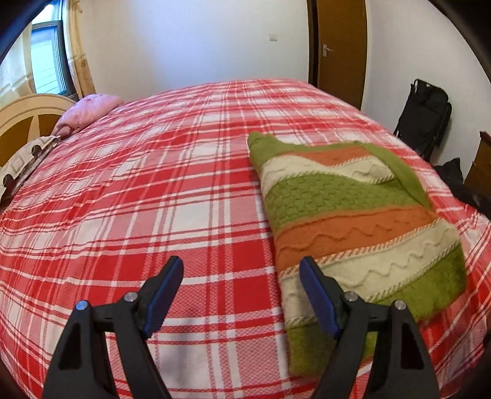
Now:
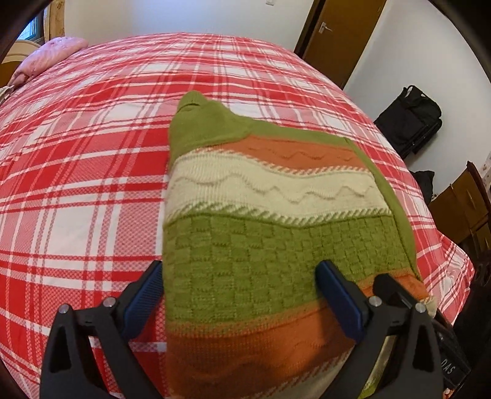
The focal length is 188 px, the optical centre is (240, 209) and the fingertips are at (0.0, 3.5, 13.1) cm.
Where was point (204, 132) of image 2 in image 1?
[271, 151]
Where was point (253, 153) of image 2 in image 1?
[299, 155]
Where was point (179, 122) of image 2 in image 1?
[255, 149]
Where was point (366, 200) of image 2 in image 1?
[371, 175]
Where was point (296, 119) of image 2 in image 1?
[323, 140]
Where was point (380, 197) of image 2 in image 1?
[384, 170]
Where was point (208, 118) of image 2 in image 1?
[270, 144]
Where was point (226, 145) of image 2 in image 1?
[284, 153]
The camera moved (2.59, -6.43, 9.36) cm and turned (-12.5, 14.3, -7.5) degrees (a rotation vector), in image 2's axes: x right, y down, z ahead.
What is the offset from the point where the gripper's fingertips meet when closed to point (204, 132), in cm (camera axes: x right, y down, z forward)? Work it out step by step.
Same point in image 1: (271, 151)
Lens distortion: too large to triangulate
Depth ≈ 11.6 cm
Right of the camera ≈ -2.4 cm
Down from the camera ≈ -5.1 cm
From the fingertips = (right, down, depth) − fingertips = (-2.4, -5.1, 11.6) − (0.0, 3.5, 13.1) = (-2.4, -8.6, -1.5) cm
Is that point where the fingertips would close? no
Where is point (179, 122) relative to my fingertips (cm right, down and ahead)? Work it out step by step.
Same point in image 1: (255, 149)
Lens distortion: too large to triangulate
Depth ≈ 12.3 cm
Right of the camera ≈ -4.5 cm
Down from the camera ≈ -6.3 cm
From the fingertips = (right, down, depth) − fingertips = (-4.5, -6.3, 12.3) − (0.0, 3.5, 13.1) = (-4.5, -9.8, -0.8) cm
Is that point where the fingertips would close? no
